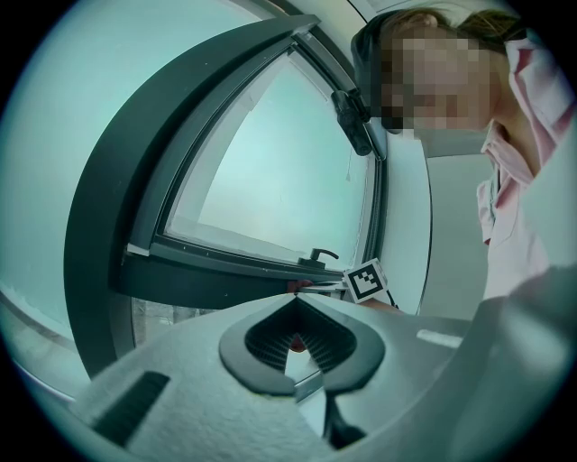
Comparing pixel x=193, y=218 and pixel x=322, y=242, the smaller distance from the camera belongs to pixel x=193, y=218.
From where the picture was taken, pixel x=355, y=281 is about 23 centimetres away.
As the crow flies, pixel x=370, y=176 to pixel x=193, y=218 is 90 centimetres.
Pixel x=370, y=176 is more remote from the camera than pixel x=369, y=291 by 52 centimetres.
Pixel x=192, y=309 lies at roughly 18 centimetres from the camera.
The 3D distance between pixel x=355, y=281 and pixel x=287, y=256 comes to 21 centimetres.
In camera coordinates, pixel x=287, y=256 has a depth of 39 centimetres.
